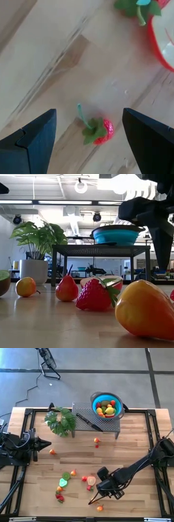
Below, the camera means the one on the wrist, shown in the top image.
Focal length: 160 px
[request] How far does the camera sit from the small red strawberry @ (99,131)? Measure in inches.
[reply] About 5.4 in.
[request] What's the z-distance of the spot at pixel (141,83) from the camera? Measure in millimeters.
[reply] About 153 mm.
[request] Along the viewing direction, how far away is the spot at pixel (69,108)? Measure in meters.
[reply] About 0.146 m.
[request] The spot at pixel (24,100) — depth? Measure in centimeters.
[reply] About 13.8 cm.
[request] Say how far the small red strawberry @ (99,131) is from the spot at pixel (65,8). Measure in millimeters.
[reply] About 109 mm.
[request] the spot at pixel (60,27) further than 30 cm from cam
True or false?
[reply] False.
